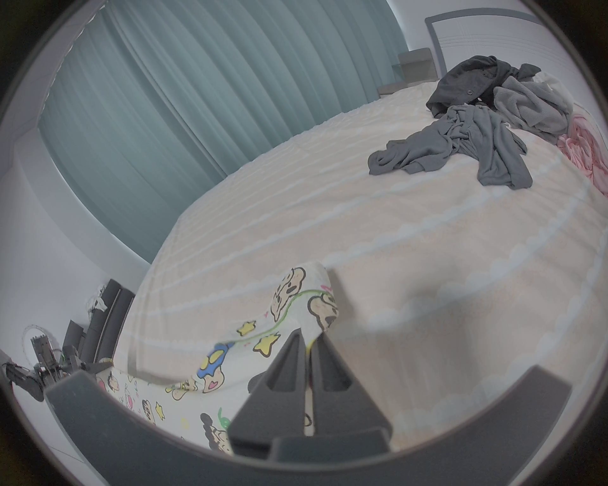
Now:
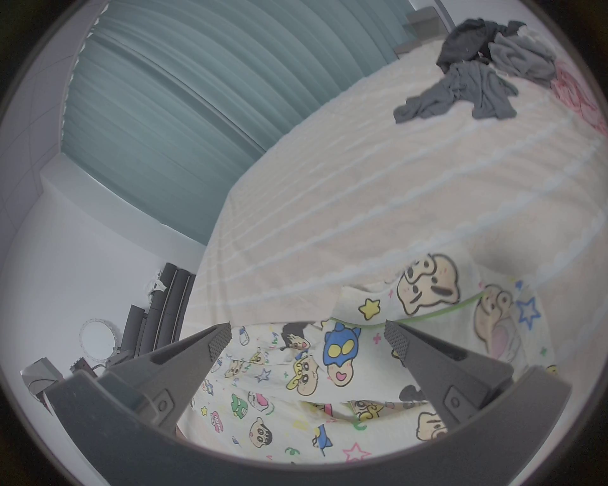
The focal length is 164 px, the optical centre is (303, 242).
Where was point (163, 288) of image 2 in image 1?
[104, 307]
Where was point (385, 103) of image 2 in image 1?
[359, 144]
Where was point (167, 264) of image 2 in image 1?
[111, 280]
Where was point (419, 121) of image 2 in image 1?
[401, 177]
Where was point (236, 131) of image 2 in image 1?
[200, 150]
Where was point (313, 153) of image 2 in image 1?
[263, 196]
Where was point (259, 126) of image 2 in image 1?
[226, 149]
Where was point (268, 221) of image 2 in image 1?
[192, 281]
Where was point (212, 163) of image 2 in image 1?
[172, 179]
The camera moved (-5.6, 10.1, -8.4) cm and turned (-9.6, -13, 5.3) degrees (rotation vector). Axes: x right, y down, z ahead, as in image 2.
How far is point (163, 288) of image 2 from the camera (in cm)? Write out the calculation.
Same point in image 1: (104, 307)
Lens distortion: too large to triangulate
Depth by eye ≈ 153.3 cm
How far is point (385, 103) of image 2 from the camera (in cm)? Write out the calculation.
Same point in image 1: (359, 144)
Lens distortion: too large to triangulate
Depth by eye ≈ 34.8 cm
